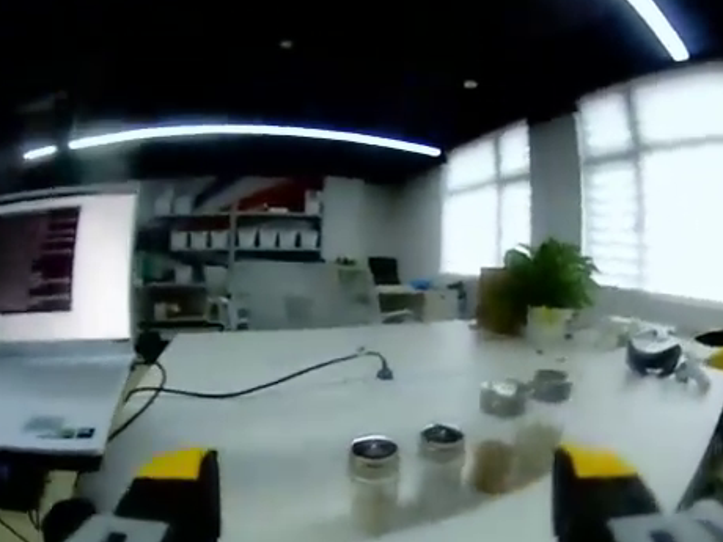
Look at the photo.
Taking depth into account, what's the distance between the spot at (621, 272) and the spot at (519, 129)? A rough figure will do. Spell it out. one hundred ninety-eight centimetres
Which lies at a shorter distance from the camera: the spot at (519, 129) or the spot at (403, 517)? the spot at (403, 517)
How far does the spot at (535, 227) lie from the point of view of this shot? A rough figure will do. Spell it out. two hundred ninety-four centimetres
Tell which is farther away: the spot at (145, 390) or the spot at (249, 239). the spot at (249, 239)
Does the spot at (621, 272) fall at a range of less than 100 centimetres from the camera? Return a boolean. false
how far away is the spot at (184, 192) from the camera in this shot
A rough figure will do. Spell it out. four hundred sixty-eight centimetres
